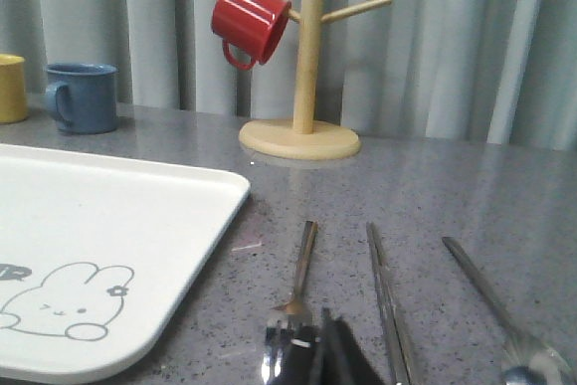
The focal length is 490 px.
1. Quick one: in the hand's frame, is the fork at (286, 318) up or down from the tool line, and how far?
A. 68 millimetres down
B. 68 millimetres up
A
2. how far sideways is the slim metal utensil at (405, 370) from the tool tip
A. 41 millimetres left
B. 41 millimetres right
B
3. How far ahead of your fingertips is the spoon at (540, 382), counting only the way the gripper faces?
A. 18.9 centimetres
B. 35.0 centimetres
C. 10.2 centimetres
C
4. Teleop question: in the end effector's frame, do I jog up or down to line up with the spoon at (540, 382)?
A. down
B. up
A
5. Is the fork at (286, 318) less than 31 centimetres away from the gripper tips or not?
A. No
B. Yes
B
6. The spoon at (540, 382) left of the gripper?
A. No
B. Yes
A
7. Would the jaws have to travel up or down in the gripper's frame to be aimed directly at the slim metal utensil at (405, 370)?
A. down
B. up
A
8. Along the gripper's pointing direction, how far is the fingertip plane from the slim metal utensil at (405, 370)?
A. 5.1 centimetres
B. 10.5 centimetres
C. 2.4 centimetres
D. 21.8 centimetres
B
